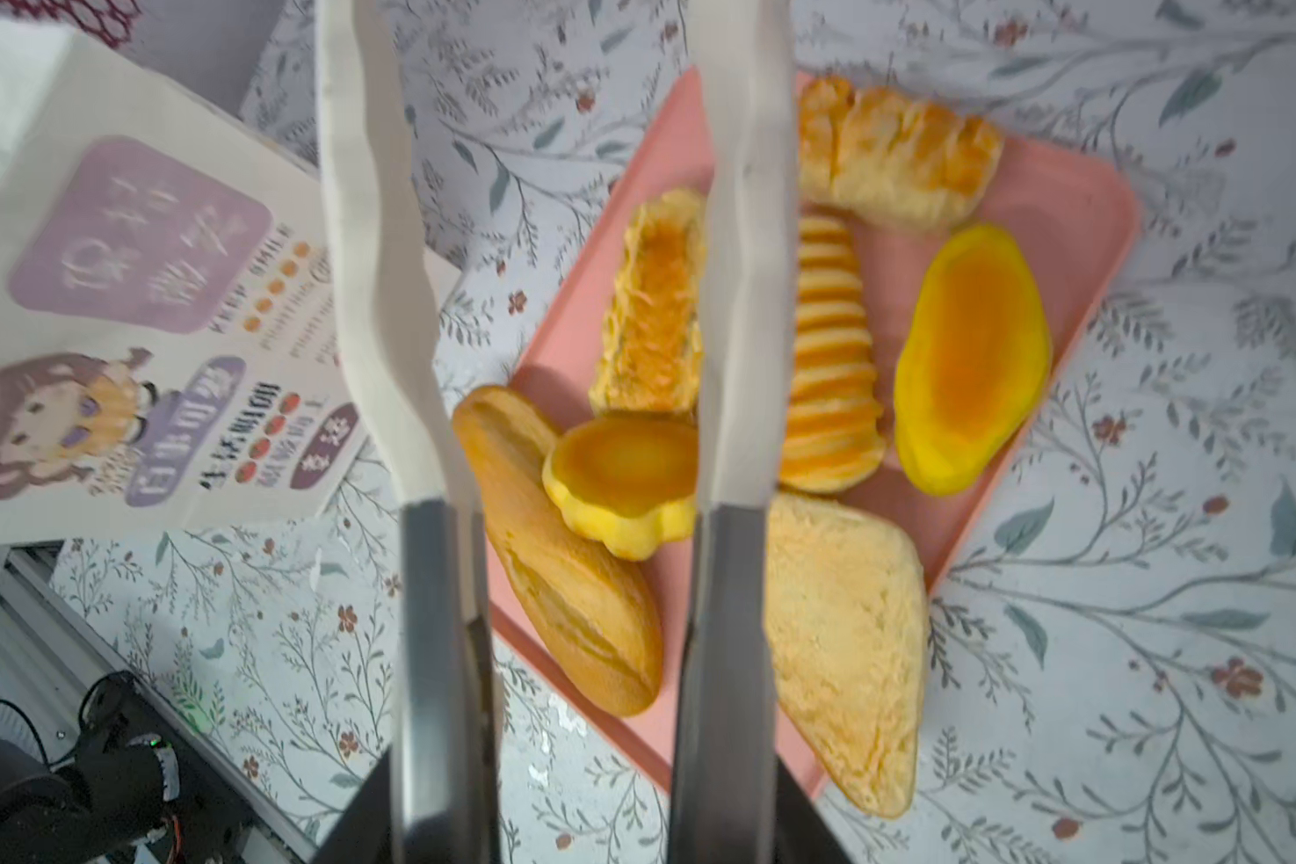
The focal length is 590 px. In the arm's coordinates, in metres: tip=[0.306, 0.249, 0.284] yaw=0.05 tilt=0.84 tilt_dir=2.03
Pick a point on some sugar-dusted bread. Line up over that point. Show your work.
Sugar-dusted bread: pixel (847, 593)
Spot straight below the gripper: (574, 731)
Gap right in the image ≈ 0.043 m
Gap up in the image ≈ 0.016 m
Image right, in the arm's axes = (cos(yaw), sin(yaw)) = (cos(0.05), sin(0.05)) = (0.999, 0.050)
Image up, in the arm's axes = (-sin(yaw), cos(yaw)) = (-0.050, 0.999)
Move = gap right × image right + gap up × image up = 0.043 × (0.999, 0.050) + 0.016 × (-0.050, 0.999) = (0.042, 0.018) m
New position = tip + move = (0.306, 0.249) + (0.042, 0.018) = (0.348, 0.267) m
Length of the move = √(0.042² + 0.018²) = 0.046 m
Already lined up (within 0.02 m)? 0.046 ≥ 0.02, so no
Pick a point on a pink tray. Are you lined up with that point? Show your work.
Pink tray: pixel (1058, 198)
Spot straight below the gripper: (574, 731)
Gap right in the image ≈ 0.167 m
Gap up in the image ≈ 0.200 m
Image right, in the arm's axes = (cos(yaw), sin(yaw)) = (cos(0.05), sin(0.05)) = (0.999, 0.050)
Image up, in the arm's axes = (-sin(yaw), cos(yaw)) = (-0.050, 0.999)
Move = gap right × image right + gap up × image up = 0.167 × (0.999, 0.050) + 0.200 × (-0.050, 0.999) = (0.157, 0.208) m
New position = tip + move = (0.306, 0.249) + (0.157, 0.208) = (0.463, 0.457) m
Length of the move = √(0.157² + 0.208²) = 0.261 m
Lined up (within 0.02 m)? 0.261 ≥ 0.02, so no
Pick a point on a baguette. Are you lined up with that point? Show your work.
Baguette: pixel (583, 593)
Spot straight below the gripper: (574, 731)
Gap right in the image ≈ -0.087 m
Gap up in the image ≈ 0.015 m
Image right, in the arm's axes = (cos(yaw), sin(yaw)) = (cos(0.05), sin(0.05)) = (0.999, 0.050)
Image up, in the arm's axes = (-sin(yaw), cos(yaw)) = (-0.050, 0.999)
Move = gap right × image right + gap up × image up = -0.087 × (0.999, 0.050) + 0.015 × (-0.050, 0.999) = (-0.088, 0.011) m
New position = tip + move = (0.306, 0.249) + (-0.088, 0.011) = (0.218, 0.260) m
Length of the move = √((-0.088)² + 0.011²) = 0.089 m
Lined up (within 0.02 m)? 0.089 ≥ 0.02, so no
